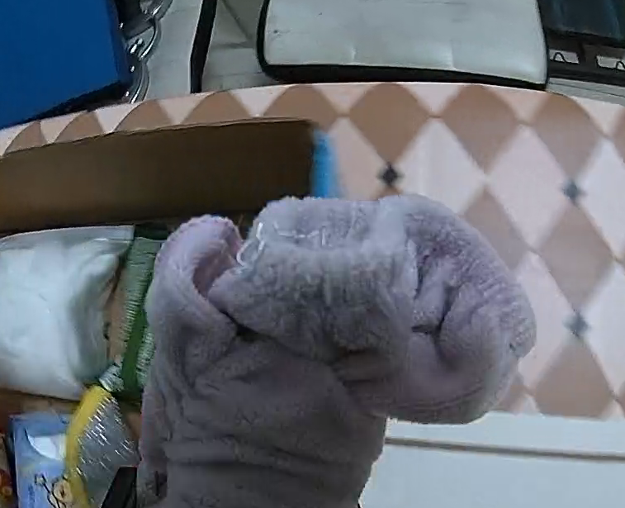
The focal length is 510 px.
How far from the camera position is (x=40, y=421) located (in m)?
0.27

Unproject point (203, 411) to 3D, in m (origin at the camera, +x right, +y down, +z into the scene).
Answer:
(-0.017, 0.024, 0.075)

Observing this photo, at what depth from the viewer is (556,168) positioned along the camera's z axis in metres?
0.29

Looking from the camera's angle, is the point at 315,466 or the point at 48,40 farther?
the point at 48,40

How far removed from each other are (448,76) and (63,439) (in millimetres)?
638

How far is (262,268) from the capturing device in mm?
74

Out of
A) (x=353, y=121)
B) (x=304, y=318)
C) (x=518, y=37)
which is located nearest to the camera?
(x=304, y=318)

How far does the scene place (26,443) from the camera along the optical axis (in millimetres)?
273

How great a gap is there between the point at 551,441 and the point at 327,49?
0.60 meters

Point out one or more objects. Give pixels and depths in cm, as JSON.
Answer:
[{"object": "cloth", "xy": [300, 386], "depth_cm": 7.3}]

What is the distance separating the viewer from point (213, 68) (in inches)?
44.21

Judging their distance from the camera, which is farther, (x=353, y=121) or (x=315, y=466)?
(x=353, y=121)

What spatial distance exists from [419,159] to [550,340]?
132mm

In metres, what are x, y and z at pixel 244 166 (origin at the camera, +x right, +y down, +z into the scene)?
(-0.032, -0.044, 0.247)

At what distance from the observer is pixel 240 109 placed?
34.0cm

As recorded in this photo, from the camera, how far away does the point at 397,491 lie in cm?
26.3

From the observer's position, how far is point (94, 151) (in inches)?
9.20

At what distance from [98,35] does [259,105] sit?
19.79 inches
